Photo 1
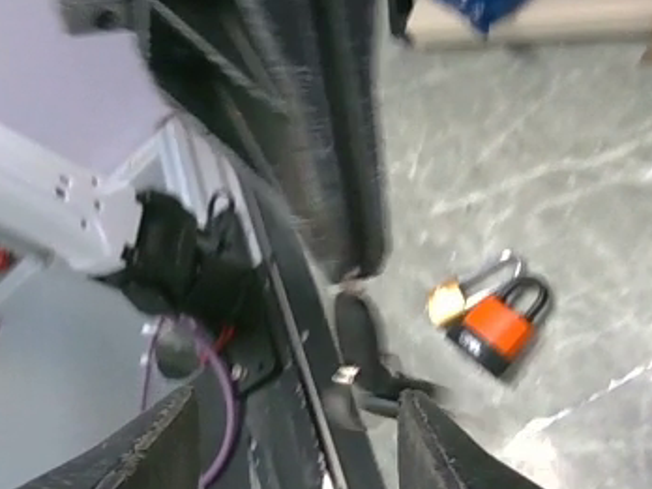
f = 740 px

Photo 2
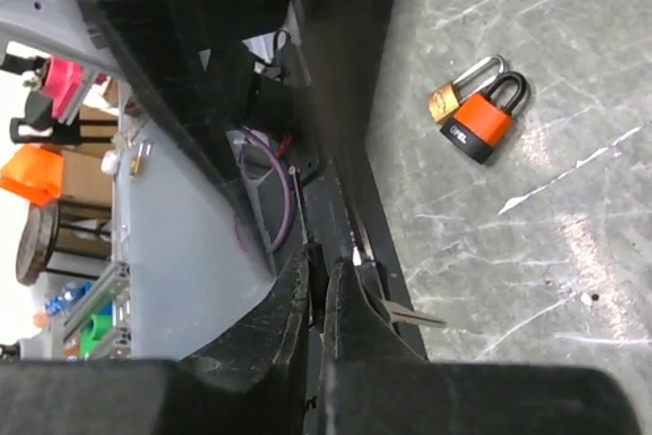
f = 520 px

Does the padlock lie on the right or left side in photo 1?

right

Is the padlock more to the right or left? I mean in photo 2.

right

